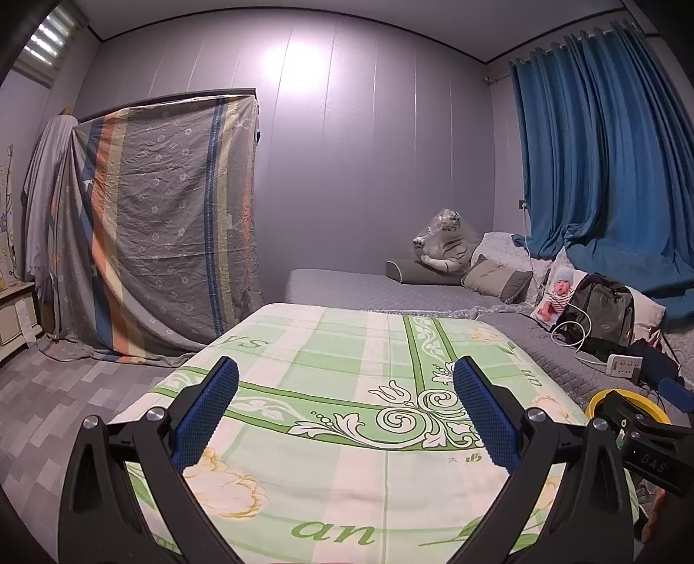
If you measured from the camera, how much farther would the striped sheet near (165, 226) be than the spot at pixel (381, 341)? Measure in m. No need to be exact. Approx. 0.6 m.
If you measured from the camera, how much farther would the spot at pixel (547, 192) be than the cloth near (347, 347)? Measure in m. No need to be exact. Approx. 1.0 m.
Measure the striped sheet near (165, 226) to the plush tiger near (444, 244), straight line. Measure in m. No need to be exact. Approx. 2.0 m.
Of the plush tiger near (444, 244) and the spot at pixel (310, 419), which one is farther from the camera? The plush tiger near (444, 244).
Which one is less deep in the scene, the spot at pixel (500, 158) or the spot at pixel (287, 64)? The spot at pixel (287, 64).
Estimate the distance that separates the cloth near (347, 347) and the spot at pixel (547, 192). Measure in m. No need to be exact. Approx. 2.0 m.
What is the true 3D distance from the spot at pixel (310, 419) to the spot at pixel (381, 341)? Measure in m. No need to be exact. Approx. 0.3 m.
